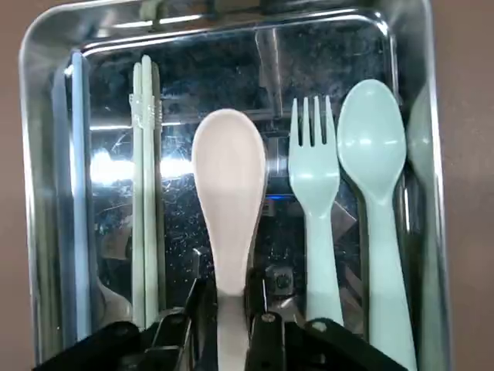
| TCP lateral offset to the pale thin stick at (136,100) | Left 5 cm |
